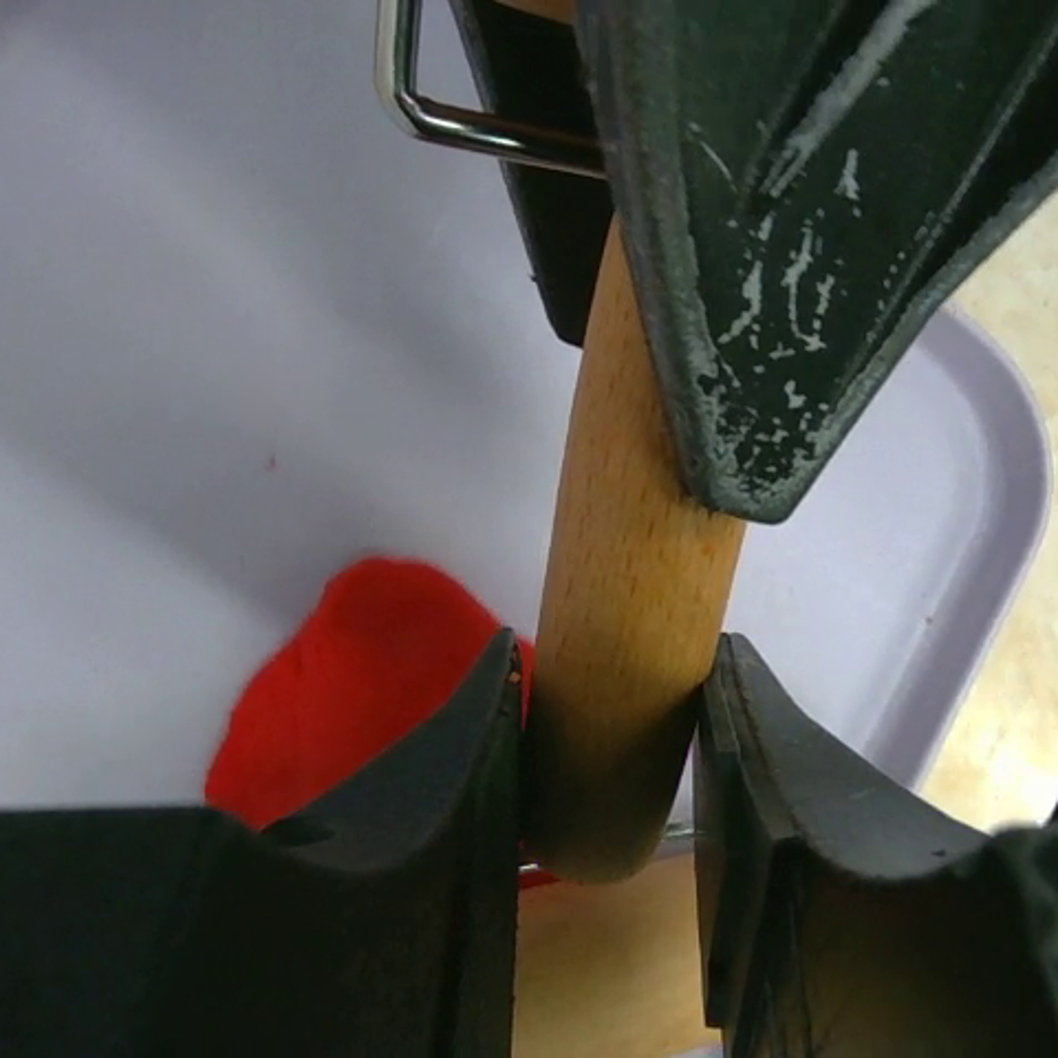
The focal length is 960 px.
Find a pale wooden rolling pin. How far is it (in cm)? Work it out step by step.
Pixel: (646, 549)
Edges: (552, 545), (733, 574)
Size in the image = sqrt((733 - 552)**2 + (574 - 545)**2) = 183 px
Physical size ~ 2.2 cm
Depth = focal length * physical size / size in the image = 960 * 2.2 / 183 = 11.5 cm
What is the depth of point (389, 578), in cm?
16.9
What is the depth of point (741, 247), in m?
0.082
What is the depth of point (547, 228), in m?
0.115
